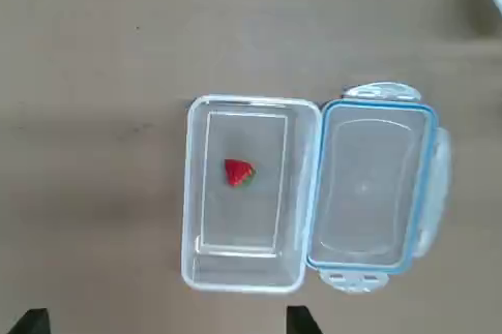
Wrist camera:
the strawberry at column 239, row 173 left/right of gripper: Right.
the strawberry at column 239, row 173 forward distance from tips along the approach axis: 310 mm.
